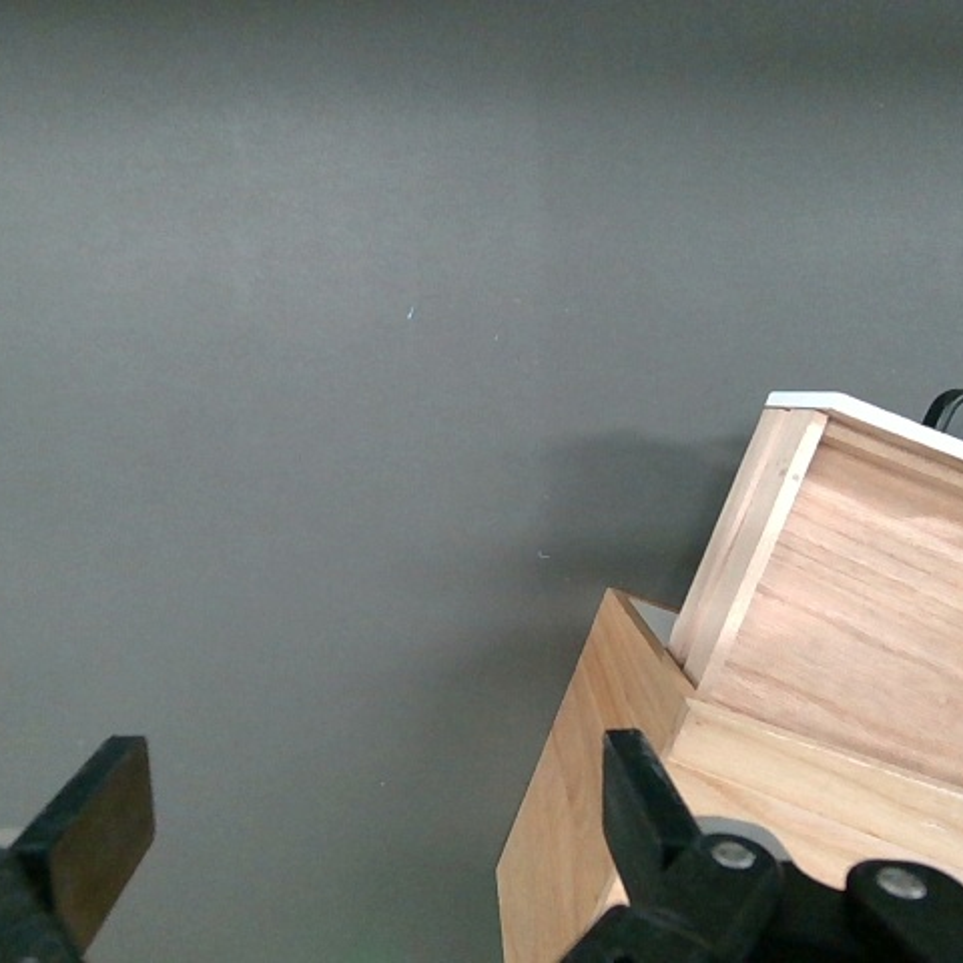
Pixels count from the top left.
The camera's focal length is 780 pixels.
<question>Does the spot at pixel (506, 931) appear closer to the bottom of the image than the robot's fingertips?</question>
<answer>yes</answer>
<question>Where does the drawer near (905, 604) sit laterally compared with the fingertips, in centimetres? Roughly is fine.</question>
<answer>30 cm to the right</answer>
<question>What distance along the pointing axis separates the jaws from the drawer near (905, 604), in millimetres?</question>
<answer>about 297 mm</answer>
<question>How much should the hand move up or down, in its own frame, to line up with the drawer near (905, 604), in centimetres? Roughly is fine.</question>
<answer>3 cm down</answer>
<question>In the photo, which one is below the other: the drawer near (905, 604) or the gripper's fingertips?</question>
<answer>the gripper's fingertips</answer>
